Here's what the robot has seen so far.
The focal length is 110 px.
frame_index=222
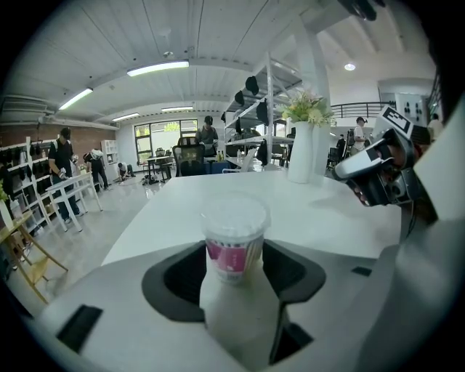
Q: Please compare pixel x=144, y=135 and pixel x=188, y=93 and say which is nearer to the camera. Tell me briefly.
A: Pixel x=188, y=93 is closest.
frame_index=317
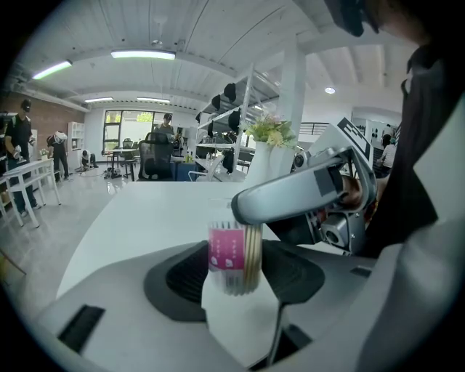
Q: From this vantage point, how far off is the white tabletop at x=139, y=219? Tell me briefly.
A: Roughly 0.22 meters from the viewpoint.
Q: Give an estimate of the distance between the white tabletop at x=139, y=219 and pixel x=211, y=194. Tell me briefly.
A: The distance is about 0.27 meters.
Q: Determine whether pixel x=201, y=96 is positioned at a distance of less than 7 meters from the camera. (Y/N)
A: Y.
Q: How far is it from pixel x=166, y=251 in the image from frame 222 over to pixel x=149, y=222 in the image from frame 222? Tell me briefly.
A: Somewhere around 0.08 meters.
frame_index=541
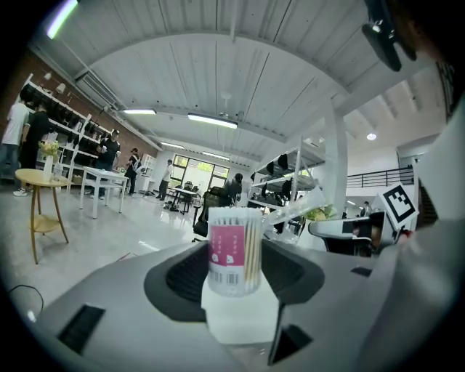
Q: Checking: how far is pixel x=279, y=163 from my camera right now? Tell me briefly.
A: Its depth is about 1.51 meters.
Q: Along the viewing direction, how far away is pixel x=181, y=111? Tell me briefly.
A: The camera is 2.42 meters from pixel x=181, y=111.
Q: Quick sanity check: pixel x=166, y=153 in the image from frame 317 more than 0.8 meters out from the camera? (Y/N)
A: Y.
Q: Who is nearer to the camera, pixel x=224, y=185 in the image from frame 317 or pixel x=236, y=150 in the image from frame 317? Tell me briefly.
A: Pixel x=224, y=185 in the image from frame 317 is closer.
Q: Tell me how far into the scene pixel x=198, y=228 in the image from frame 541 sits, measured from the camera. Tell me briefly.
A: Looks like 1.39 meters.
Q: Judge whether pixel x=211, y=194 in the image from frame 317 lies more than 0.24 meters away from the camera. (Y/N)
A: Y.
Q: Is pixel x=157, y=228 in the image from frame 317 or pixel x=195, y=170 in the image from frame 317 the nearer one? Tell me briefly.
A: Pixel x=157, y=228 in the image from frame 317 is closer.
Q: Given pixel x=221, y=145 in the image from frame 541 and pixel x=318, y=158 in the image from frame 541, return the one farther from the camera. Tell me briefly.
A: Pixel x=221, y=145 in the image from frame 541.
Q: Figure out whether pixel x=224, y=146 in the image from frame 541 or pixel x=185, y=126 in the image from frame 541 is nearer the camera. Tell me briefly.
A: I'd say pixel x=185, y=126 in the image from frame 541.
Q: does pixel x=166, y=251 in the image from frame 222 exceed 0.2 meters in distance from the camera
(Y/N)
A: N.
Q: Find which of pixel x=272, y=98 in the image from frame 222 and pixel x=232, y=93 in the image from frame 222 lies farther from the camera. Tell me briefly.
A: Pixel x=232, y=93 in the image from frame 222 is farther.
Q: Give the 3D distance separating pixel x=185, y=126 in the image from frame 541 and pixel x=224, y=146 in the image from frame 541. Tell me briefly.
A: They're about 1.62 meters apart.
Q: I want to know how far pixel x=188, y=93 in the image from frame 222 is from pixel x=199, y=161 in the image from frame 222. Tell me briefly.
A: I'd say 3.04 meters.
